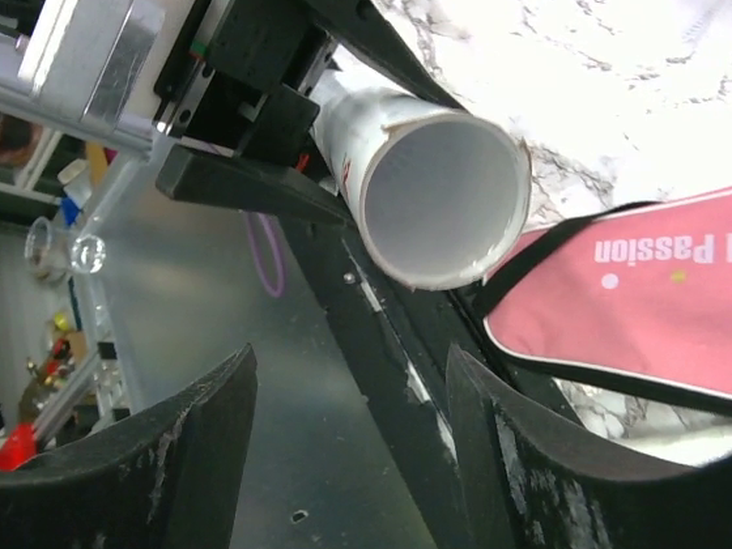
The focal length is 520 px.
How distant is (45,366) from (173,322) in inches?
65.30

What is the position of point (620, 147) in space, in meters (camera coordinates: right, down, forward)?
(0.186, -0.093, 0.374)

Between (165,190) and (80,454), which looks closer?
(80,454)

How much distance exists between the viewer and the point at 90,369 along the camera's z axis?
785 millimetres

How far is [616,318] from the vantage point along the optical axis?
32.3 centimetres

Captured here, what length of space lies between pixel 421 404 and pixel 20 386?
2.179m

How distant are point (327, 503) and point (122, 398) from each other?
1.401 feet

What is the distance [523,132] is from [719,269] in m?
0.189

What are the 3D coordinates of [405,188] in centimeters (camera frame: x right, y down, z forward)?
(1.6, -3.4, 20.9)

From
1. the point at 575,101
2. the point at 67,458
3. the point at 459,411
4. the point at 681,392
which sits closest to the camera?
the point at 67,458

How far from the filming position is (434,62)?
0.492 metres

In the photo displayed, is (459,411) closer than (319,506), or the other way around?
(459,411)

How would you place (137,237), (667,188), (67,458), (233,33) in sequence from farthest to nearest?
(137,237), (667,188), (233,33), (67,458)

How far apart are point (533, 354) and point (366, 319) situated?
180 mm

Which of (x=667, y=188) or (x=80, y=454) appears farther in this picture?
(x=667, y=188)

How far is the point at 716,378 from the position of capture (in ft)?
0.933

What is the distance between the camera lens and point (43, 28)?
13.9 cm

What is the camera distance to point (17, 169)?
7.756 feet

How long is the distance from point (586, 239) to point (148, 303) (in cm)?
62.1

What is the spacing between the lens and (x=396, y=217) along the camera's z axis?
8.01 inches

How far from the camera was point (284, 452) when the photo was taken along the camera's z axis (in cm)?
53.3

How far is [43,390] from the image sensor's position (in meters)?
1.981

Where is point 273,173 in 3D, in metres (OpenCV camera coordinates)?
(-0.043, -0.047, 0.240)
